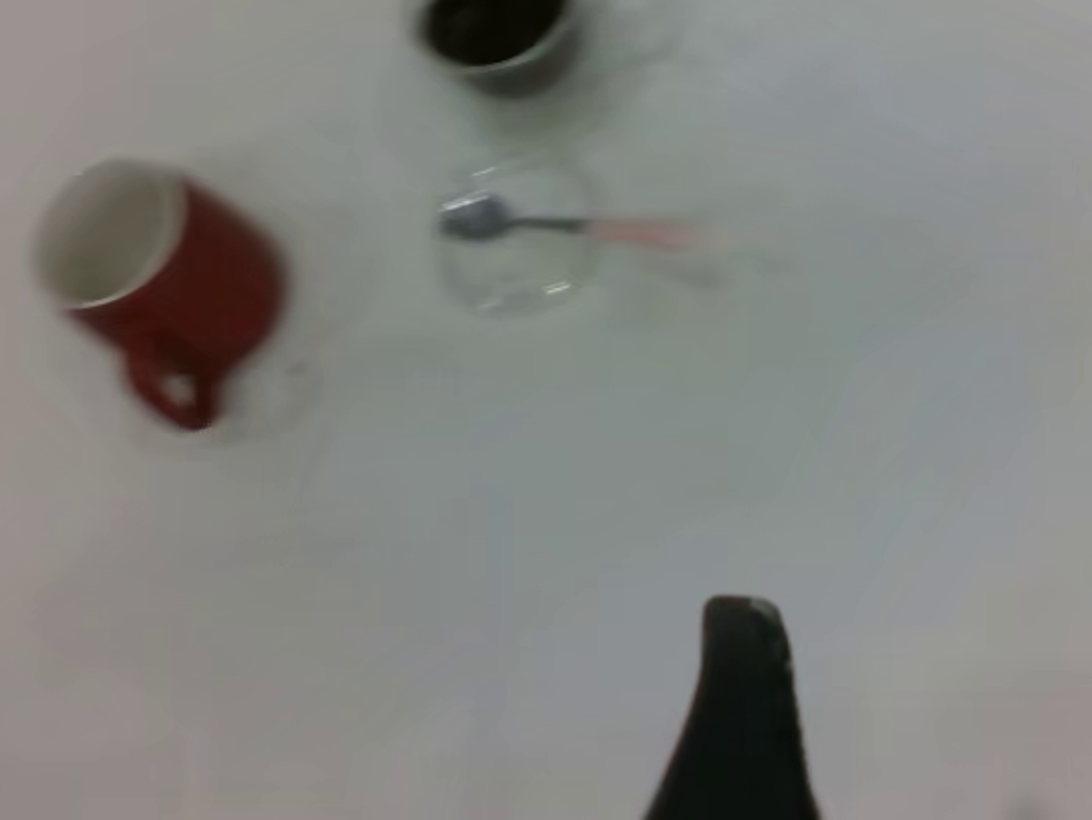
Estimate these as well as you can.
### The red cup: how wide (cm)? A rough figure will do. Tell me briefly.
11 cm

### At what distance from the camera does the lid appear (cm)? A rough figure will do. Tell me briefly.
Roughly 58 cm.

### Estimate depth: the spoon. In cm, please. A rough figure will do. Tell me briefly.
Around 57 cm.

